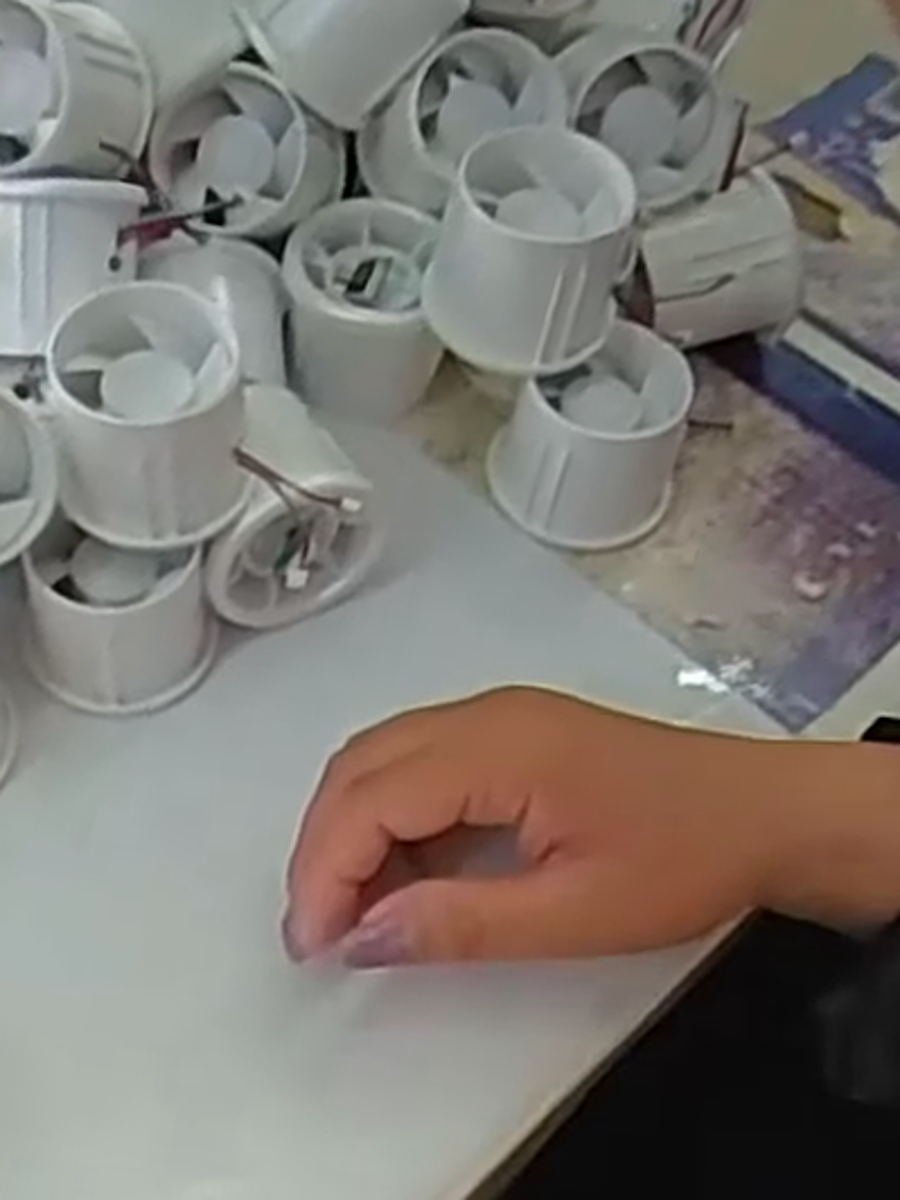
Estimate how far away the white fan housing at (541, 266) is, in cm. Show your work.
Endpoints: (529, 125), (529, 377)
Physical size ≈ 7.4 cm
Size in the image = 377 - 125 = 252 px
Focal length ≈ 1640 px
Distance from the camera = focal length * physical size / size in the image = 1640 * 7.4 / 252 = 48.2 cm
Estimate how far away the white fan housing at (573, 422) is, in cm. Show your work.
Endpoints: (616, 318), (616, 547)
Physical size ≈ 7.1 cm
Size in the image = 547 - 318 = 229 px
Distance from the camera = focal length * physical size / size in the image = 1640 * 7.1 / 229 = 50.8 cm
